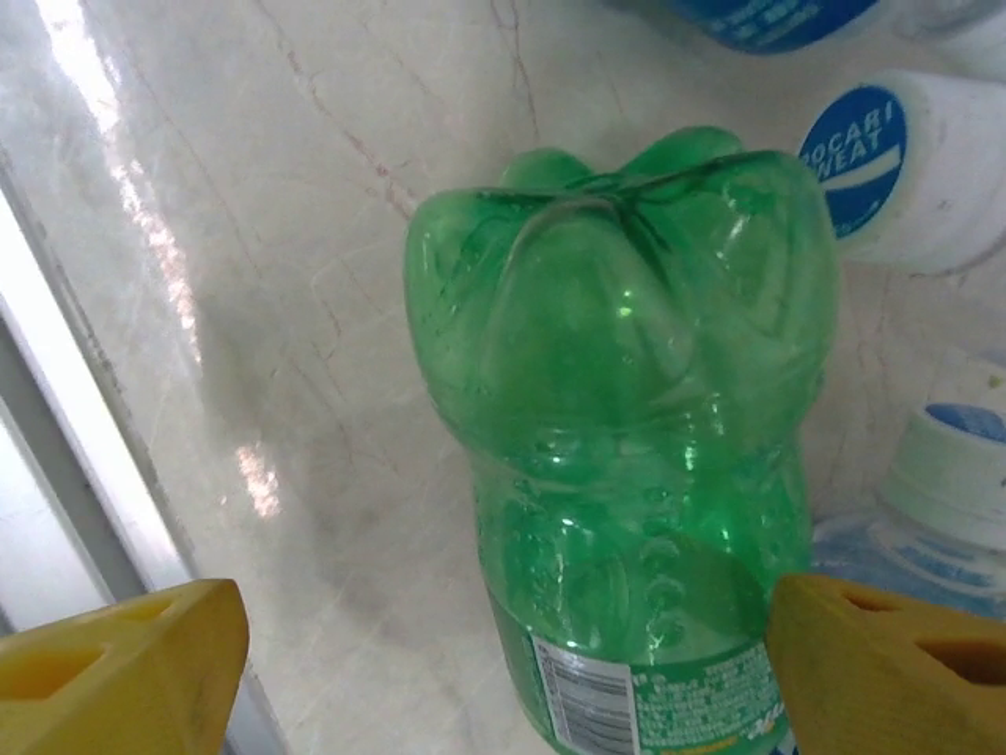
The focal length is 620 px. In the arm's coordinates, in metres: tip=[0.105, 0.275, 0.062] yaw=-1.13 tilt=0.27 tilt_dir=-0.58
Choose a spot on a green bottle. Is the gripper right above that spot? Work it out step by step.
Green bottle: at (629, 394)
Going straight down, the gripper lands at: (492, 578)
Offset right in the picture ≈ 0.014 m
Offset up in the picture ≈ 0.037 m
Picture right, in the arm's axes = (cos(yaw), sin(yaw)) = (cos(-1.13), sin(-1.13)) = (0.427, -0.904)
Picture up, in the arm's axes = (-sin(yaw), cos(yaw)) = (0.904, 0.427)
Move = offset right · picture right + offset up · picture up = 0.014 · (0.427, -0.904) + 0.037 · (0.904, 0.427) = (0.039, 0.003) m
Goal = tip + move = (0.105, 0.275) + (0.039, 0.003) = (0.144, 0.278) m
Distance to move = √(0.039² + 0.003²) = 0.039 m
Lined up (within 0.02 m)? 0.039 ≥ 0.02, so no
